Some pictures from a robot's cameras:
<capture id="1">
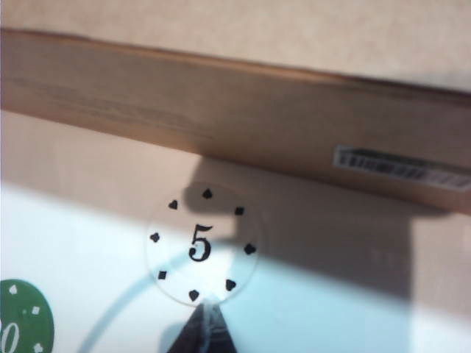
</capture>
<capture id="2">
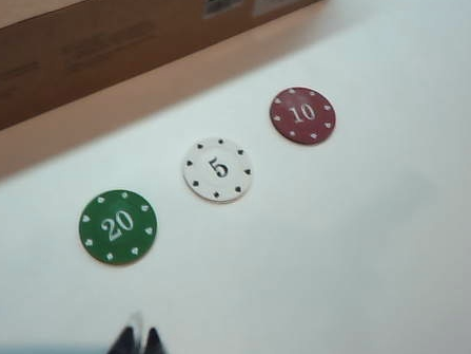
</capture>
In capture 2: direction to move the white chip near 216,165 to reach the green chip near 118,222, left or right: left
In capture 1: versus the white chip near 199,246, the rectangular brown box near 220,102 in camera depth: closer
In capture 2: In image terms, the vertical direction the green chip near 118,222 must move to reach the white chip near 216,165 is up.
